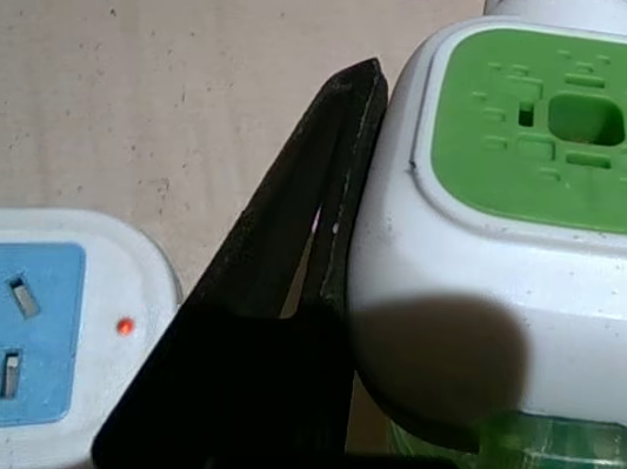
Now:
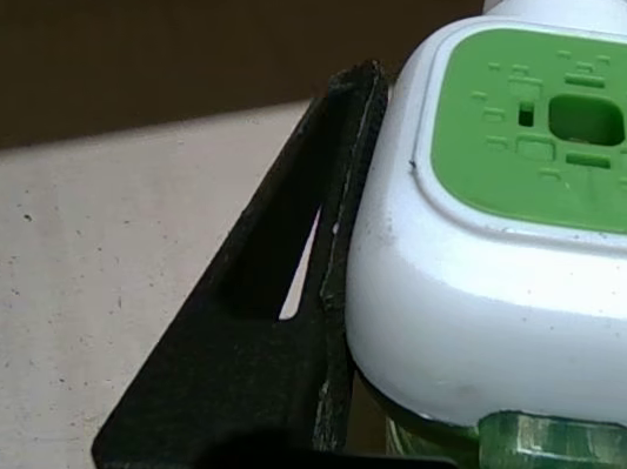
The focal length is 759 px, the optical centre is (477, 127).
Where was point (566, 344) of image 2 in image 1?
moved
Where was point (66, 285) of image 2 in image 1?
[140, 74]
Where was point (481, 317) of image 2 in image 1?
moved
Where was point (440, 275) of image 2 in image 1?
moved
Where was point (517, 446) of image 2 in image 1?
moved
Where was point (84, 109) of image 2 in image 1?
out of view
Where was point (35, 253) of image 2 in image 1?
[117, 44]
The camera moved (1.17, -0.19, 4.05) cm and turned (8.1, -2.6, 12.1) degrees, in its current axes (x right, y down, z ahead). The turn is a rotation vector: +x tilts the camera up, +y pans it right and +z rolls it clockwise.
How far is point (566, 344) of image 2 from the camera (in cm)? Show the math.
In image 1: it moved, so can't triangulate
Depth by eye ≈ 7.2 cm
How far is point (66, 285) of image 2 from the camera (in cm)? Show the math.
In image 1: (140, 74)
Lens distortion: small
Without the rotation = (140, 74) rotated by (-8.1, 2.6, -12.1) degrees = (186, 248)
Parallax in x = 186 − 66 = 120 px
Pixels from centre = 186 − 477 = -291 px
Depth = (focal length × move right − pixels from centre × move ahead) / parallax = (759 × 1.17 − (-291) × 4.05) / 120 = (888.03 − (-1178.55)) / 120 = 2066.58 / 120 = 17.2 cm
